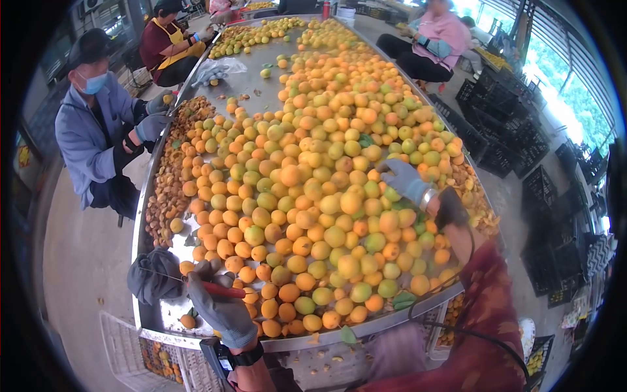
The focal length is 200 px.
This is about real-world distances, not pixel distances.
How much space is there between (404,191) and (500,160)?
1379 mm

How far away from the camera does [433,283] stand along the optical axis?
1.191 feet

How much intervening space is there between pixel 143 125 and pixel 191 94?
36.2cm

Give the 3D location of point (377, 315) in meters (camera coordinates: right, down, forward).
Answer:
(0.127, 0.266, 0.349)

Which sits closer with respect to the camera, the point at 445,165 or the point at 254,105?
the point at 445,165

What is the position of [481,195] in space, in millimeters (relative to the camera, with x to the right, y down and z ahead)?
(509, 21, 469)

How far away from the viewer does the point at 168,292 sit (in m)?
0.331

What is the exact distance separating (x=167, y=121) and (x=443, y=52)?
4.942ft

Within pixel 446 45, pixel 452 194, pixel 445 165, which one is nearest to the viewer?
pixel 452 194

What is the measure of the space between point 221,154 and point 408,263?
0.552m

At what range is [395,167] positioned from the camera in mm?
419

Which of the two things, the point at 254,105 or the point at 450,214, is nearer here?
the point at 450,214

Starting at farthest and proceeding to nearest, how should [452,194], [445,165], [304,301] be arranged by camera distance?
[445,165], [304,301], [452,194]

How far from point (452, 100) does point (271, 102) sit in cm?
182.2

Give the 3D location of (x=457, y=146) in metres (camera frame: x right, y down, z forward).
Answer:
(0.426, -0.129, 0.493)

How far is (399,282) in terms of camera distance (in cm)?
39.7

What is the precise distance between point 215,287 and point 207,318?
51 mm

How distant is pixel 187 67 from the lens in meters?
0.906

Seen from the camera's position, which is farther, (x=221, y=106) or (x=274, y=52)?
(x=274, y=52)

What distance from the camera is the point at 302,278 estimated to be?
367mm

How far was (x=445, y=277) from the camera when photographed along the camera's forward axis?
1.235ft

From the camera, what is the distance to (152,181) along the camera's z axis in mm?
455

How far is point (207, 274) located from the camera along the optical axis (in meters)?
0.249
